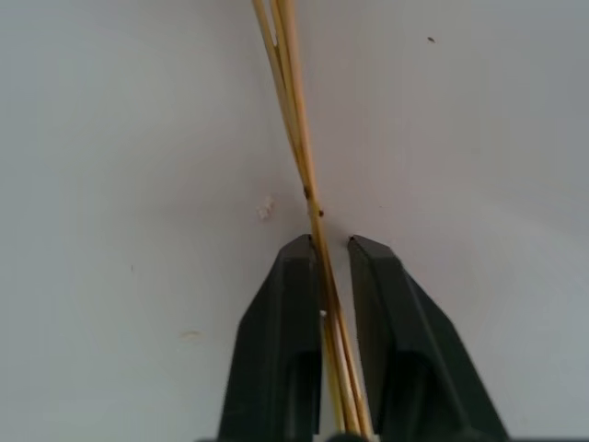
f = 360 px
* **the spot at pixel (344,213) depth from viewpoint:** 10.8 centimetres.
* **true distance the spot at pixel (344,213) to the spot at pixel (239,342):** 5.4 centimetres.
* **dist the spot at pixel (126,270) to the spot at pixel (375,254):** 7.8 centimetres.
